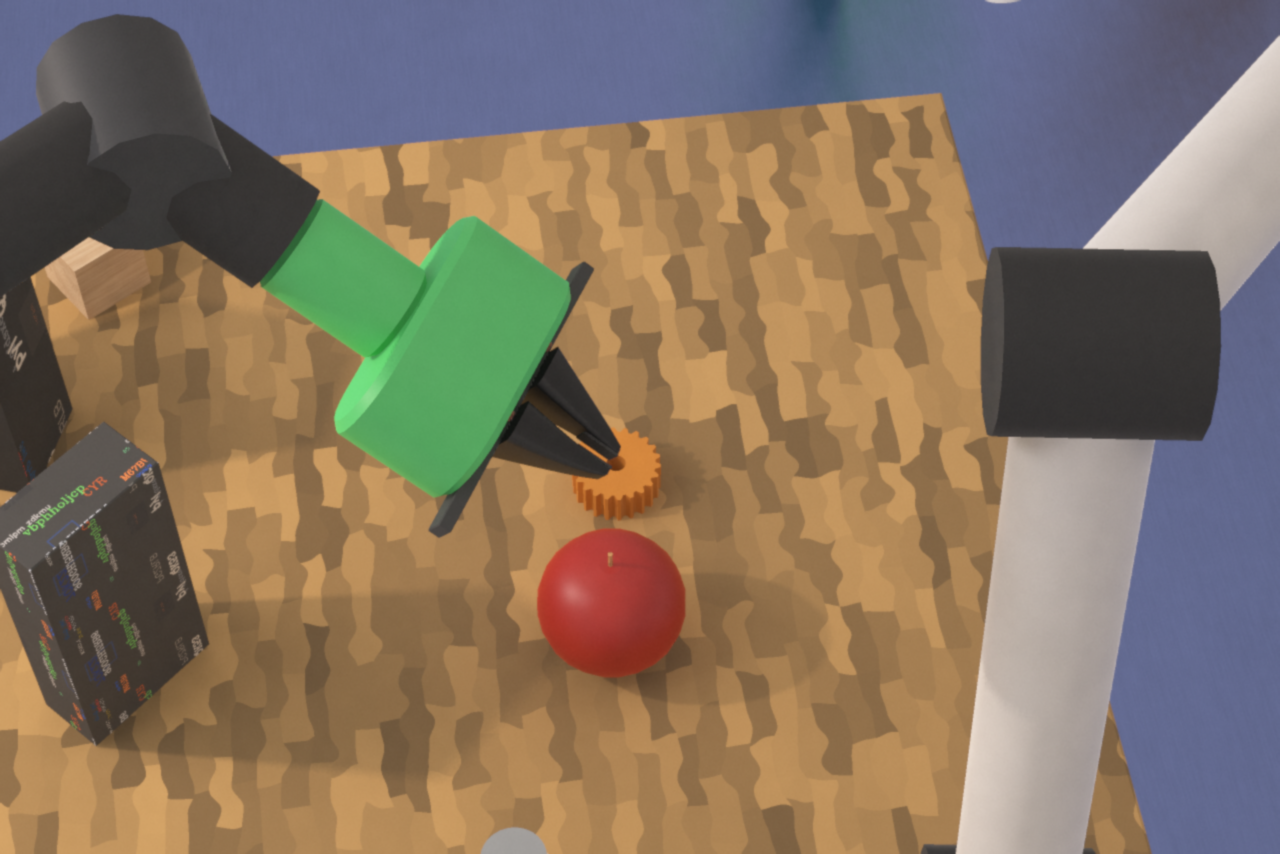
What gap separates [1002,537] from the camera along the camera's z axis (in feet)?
3.18

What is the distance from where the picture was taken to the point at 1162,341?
0.88 meters

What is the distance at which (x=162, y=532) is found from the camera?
1.26 meters

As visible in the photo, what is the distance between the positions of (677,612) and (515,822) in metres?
0.14

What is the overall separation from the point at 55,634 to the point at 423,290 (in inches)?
15.35

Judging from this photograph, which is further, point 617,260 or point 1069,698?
point 617,260

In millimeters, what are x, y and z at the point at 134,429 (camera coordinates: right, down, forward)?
(-302, 1, 1452)

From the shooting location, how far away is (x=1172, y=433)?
0.90 metres

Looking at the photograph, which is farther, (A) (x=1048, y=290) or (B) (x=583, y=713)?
(B) (x=583, y=713)

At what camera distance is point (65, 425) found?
1454 mm

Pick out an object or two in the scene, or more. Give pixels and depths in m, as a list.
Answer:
- box (99,582): 1.238 m

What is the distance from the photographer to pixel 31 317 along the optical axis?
137.4cm

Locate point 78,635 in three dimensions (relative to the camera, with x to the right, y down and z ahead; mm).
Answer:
(-288, 107, 1249)

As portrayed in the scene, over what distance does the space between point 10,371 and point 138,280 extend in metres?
0.17

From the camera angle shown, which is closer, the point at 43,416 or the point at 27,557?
the point at 27,557

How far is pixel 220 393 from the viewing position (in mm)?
1468

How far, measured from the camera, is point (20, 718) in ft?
4.38

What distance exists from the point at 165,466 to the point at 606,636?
1.018 feet
